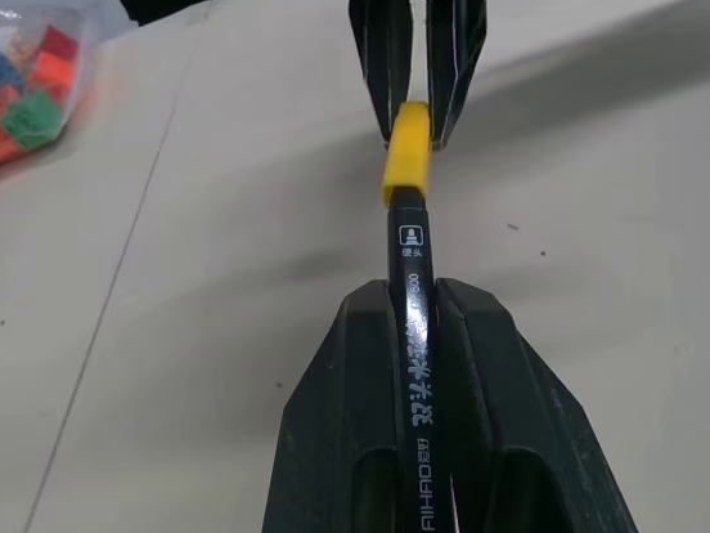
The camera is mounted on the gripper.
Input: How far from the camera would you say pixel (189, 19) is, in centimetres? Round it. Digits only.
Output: 54
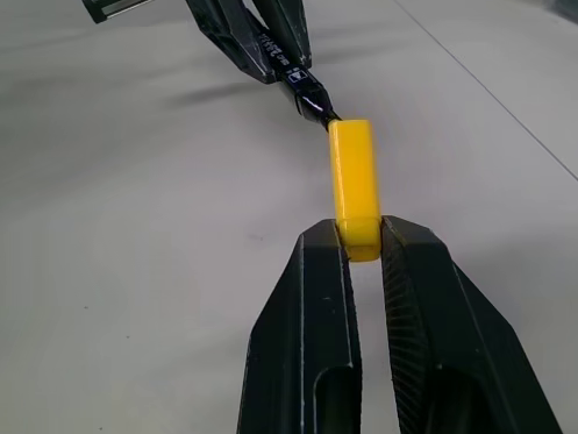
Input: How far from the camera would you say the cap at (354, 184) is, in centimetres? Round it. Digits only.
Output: 10
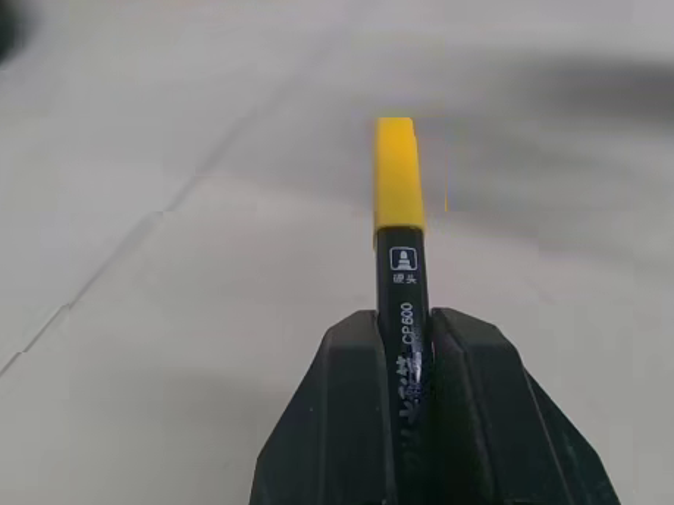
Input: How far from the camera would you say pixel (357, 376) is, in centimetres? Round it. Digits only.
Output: 7
